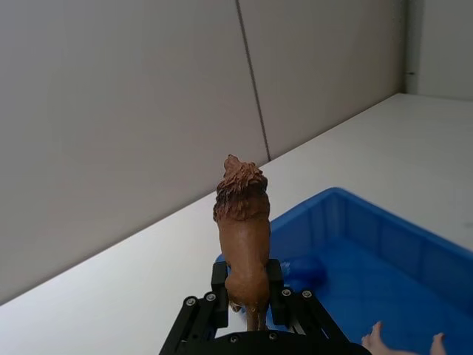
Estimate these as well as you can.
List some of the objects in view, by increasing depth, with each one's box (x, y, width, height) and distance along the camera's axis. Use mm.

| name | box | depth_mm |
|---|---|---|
| blue object | [280, 254, 47, 35] | 305 |
| blue object | [270, 188, 203, 166] | 329 |

